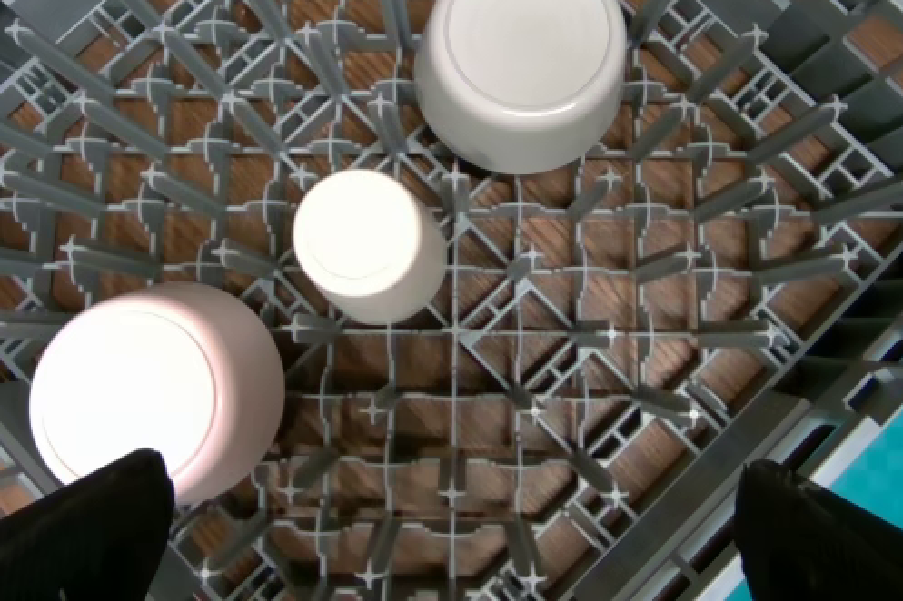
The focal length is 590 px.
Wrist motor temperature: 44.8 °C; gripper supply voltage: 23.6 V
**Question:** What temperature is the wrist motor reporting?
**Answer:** 44.8 °C

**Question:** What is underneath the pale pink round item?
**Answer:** The pale pink item is resting on a grey rack with rows of prongs.

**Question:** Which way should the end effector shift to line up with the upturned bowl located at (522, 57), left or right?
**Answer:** right

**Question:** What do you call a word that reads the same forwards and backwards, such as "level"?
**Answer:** A word that reads the same in both directions is called a palindrome.

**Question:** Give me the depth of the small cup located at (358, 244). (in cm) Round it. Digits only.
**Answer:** 26

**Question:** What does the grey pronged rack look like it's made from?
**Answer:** It looks like it's made of plastic.

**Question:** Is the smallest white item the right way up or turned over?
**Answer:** Turned over, base facing up

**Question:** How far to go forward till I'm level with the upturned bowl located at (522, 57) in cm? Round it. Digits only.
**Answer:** 23

